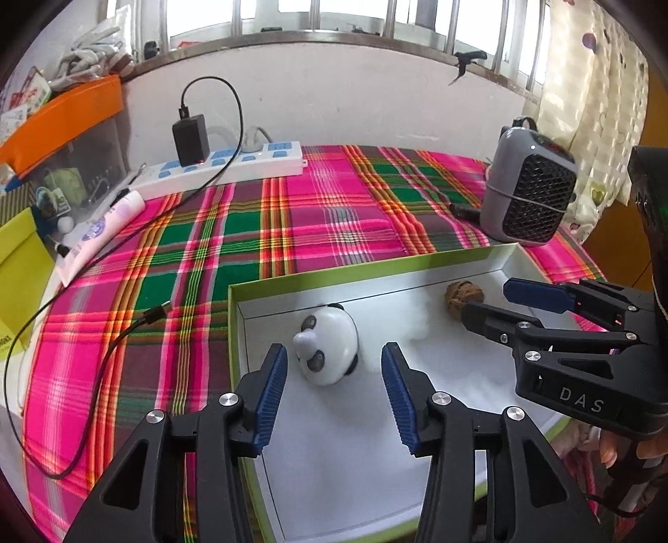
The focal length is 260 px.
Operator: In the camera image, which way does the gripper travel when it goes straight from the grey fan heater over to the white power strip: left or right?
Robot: left
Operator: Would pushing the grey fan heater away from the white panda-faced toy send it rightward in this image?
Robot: yes
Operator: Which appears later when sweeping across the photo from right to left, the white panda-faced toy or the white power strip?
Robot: the white power strip
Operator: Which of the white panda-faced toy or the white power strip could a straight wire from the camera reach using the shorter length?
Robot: the white panda-faced toy
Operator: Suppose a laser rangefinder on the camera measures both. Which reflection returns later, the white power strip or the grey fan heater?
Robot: the white power strip
